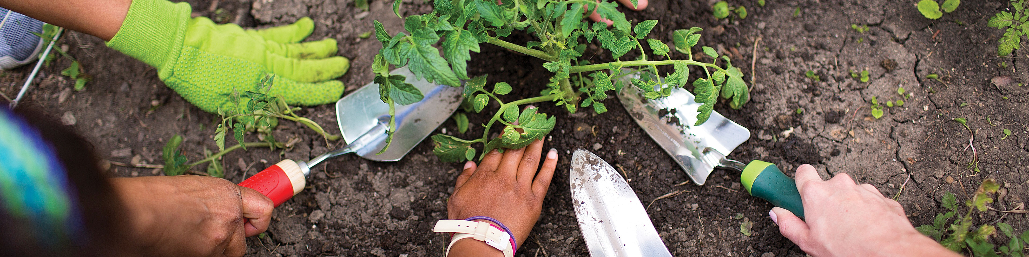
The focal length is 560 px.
Would the green rubber grip handle seen at (772,186) make it through a 5.4 centimeters-wide passage? Answer yes or no.
=> Yes
Ignore everything else; how wide is the metal hand trowel seen at (365,133)?
=> Approximately 8.4 centimeters
If I drew a straight line from the red tool handle seen at (278,181) to the metal hand trowel seen at (365,133), how long would it be?
=> Approximately 10.9 centimeters
